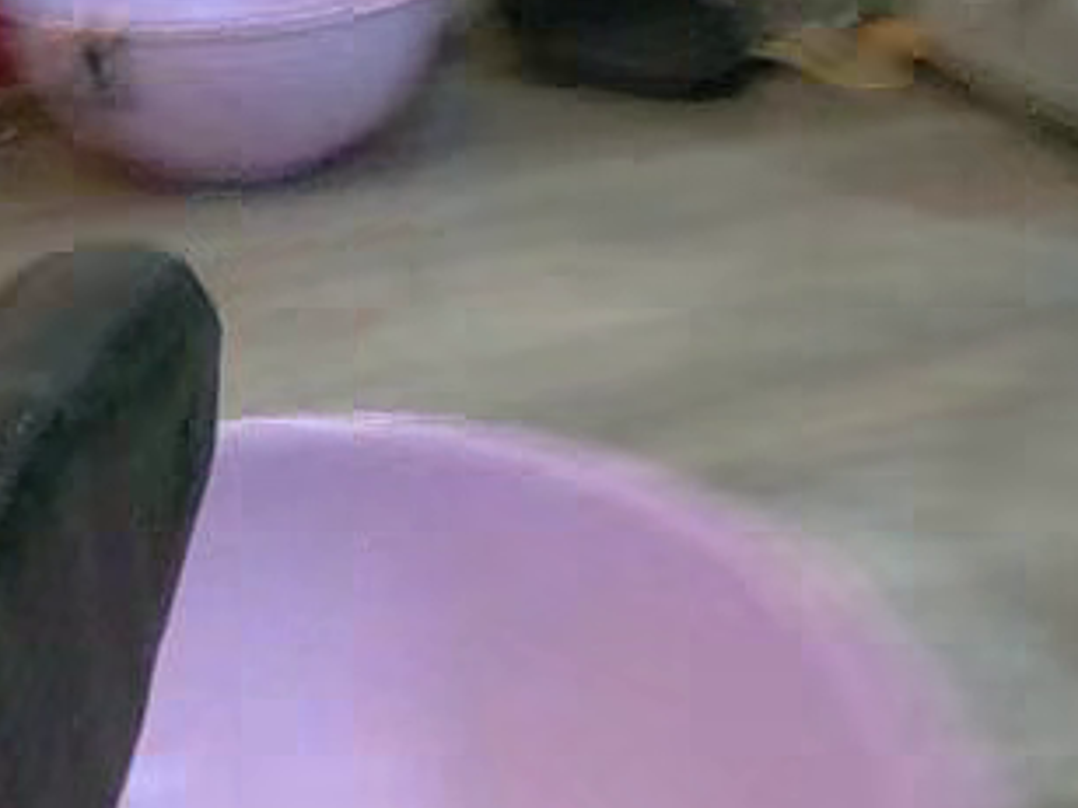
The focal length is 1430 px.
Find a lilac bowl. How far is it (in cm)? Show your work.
Position in the image: (232, 50)
Edge pixels: (19, 55), (432, 55)
Apparent span = 432 - 19 = 413 px
Actual span ≈ 12.9 cm
Depth = focal length * actual span / apparent span = 1430 * 12.9 / 413 = 44.7 cm
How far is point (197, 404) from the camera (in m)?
0.097
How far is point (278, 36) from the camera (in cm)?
41.6
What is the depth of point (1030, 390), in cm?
35.0
